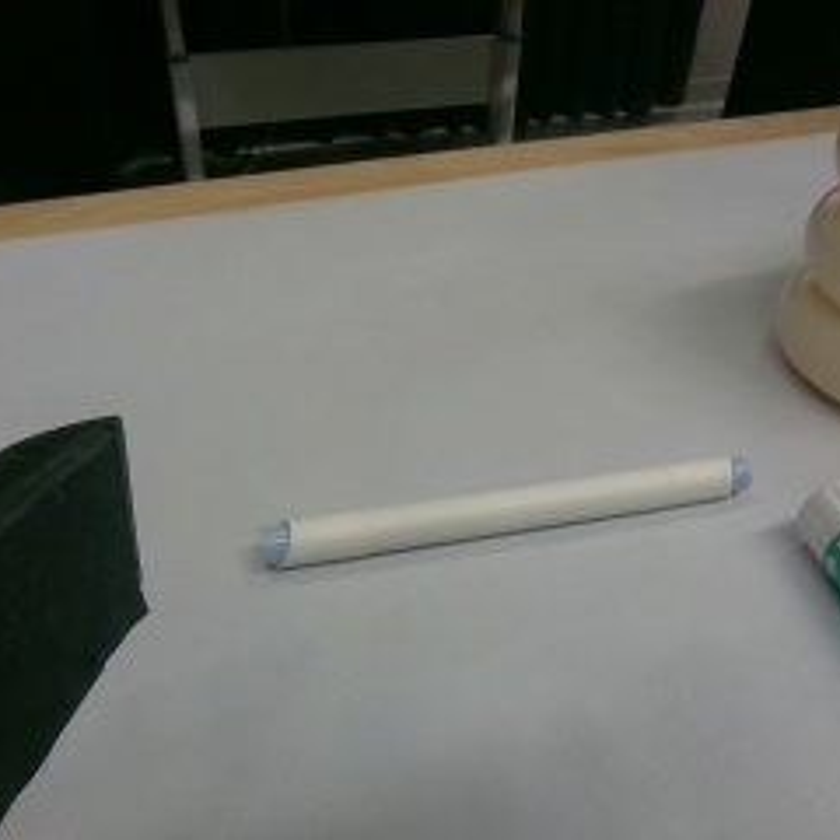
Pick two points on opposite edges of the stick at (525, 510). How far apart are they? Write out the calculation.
Actual size ≈ 14.8 cm
Edges: (262, 549), (750, 477)
Size in pixels = √((750 - 262)² + (549 - 477)²) = 493 px
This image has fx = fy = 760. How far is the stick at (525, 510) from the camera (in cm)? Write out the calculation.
Depth = focal length · actual size / size in pixels = 760 · 14.8 / 493 = 22.8 cm
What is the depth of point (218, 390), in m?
0.27
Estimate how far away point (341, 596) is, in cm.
20.1
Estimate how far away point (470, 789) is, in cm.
16.3
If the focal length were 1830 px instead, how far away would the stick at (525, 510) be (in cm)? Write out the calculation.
Depth = focal length · actual size / size in pixels = 1830 · 14.8 / 493 = 54.9 cm
